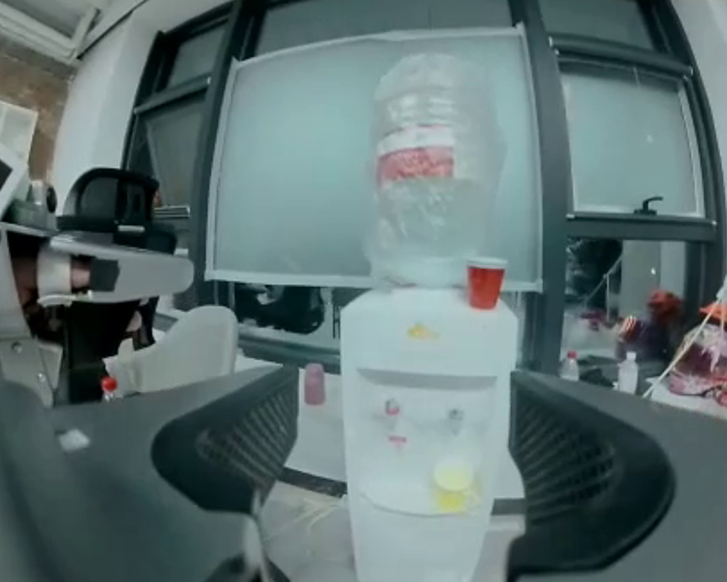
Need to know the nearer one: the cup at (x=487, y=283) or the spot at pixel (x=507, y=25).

cup at (x=487, y=283)

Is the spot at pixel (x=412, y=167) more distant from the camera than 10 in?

yes

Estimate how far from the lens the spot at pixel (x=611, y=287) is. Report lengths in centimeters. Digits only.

103.7

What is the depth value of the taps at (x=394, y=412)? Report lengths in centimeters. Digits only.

51.2

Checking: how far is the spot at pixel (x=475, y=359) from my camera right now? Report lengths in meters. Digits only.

0.422

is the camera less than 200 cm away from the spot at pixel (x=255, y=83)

yes

